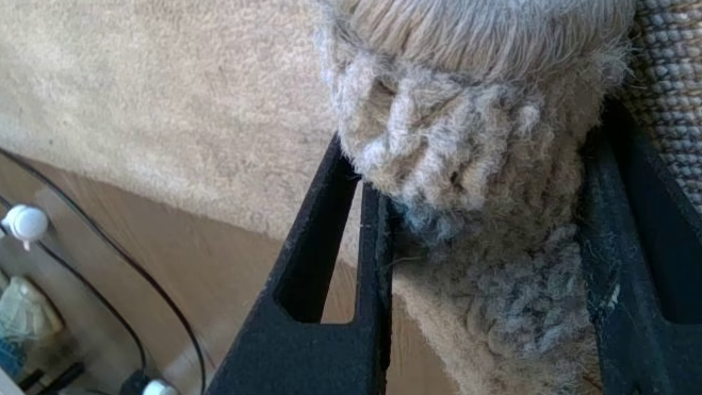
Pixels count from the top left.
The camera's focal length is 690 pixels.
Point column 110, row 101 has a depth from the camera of 58 cm.
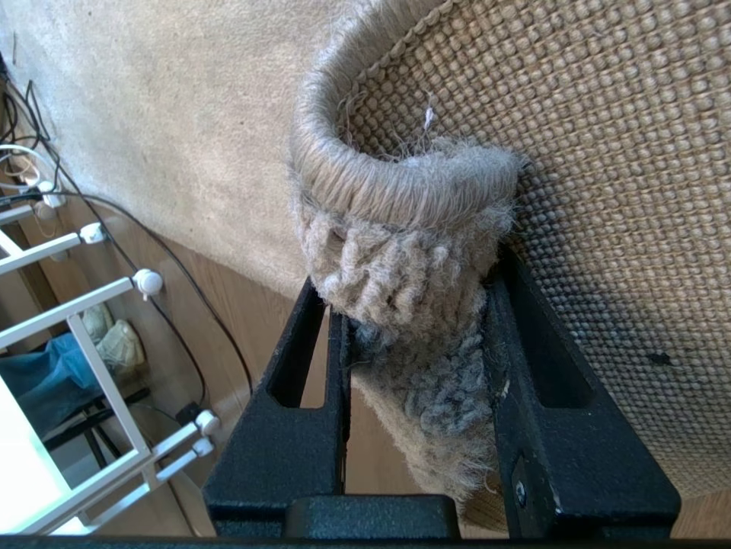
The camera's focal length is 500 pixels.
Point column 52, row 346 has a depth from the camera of 134 cm.
